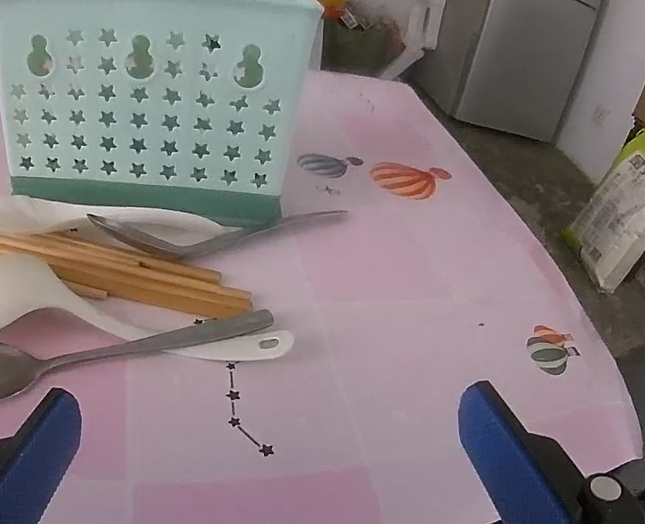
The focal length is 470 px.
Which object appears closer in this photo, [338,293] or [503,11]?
[338,293]

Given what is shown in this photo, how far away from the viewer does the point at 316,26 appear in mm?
221

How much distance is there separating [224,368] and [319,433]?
0.053m

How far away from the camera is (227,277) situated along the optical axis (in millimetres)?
254

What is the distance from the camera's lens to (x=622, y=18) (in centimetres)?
157.2

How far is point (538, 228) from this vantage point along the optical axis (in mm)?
1424

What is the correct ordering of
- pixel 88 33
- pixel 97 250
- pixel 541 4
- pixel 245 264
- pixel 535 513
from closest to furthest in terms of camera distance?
pixel 535 513, pixel 88 33, pixel 97 250, pixel 245 264, pixel 541 4

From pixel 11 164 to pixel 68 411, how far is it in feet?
0.719

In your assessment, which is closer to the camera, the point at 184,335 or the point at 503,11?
the point at 184,335

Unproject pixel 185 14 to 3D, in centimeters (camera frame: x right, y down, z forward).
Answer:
(-6.6, -12.5, 20.5)

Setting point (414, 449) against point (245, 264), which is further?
point (245, 264)

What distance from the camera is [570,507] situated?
0.064m

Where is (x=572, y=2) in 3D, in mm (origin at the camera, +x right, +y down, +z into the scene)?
(1126, -1111, 1603)

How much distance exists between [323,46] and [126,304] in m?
1.874

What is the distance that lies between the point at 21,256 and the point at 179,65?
5.03 inches

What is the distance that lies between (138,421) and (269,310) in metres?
0.087

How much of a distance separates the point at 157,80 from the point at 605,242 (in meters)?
1.358

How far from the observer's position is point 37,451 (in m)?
0.078

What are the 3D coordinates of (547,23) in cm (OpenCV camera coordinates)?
(99.8, -100.8, 166.4)

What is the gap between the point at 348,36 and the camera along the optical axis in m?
1.838

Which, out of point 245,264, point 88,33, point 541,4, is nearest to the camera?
point 88,33

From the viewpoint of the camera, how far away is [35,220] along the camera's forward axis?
241 millimetres

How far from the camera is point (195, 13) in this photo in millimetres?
205
